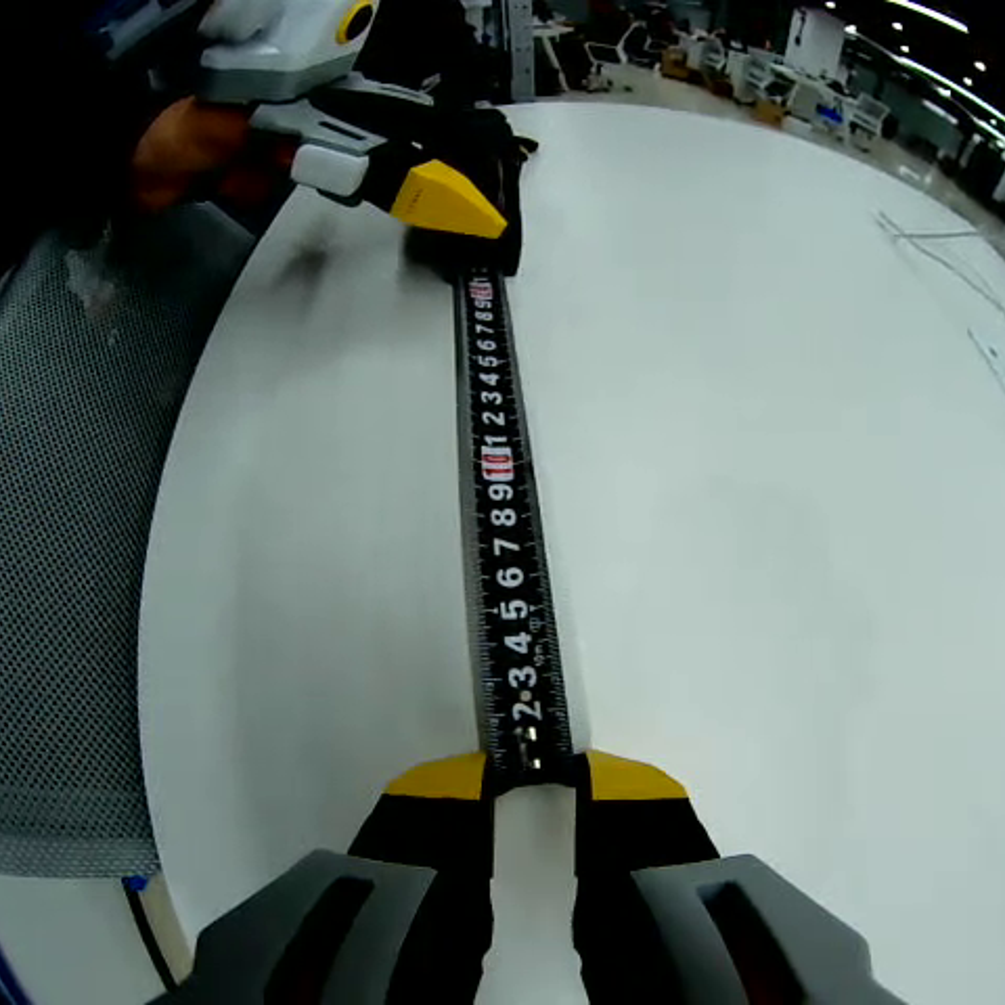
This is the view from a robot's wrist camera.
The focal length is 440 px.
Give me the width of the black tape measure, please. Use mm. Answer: 21 mm
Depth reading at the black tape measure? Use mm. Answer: 114 mm
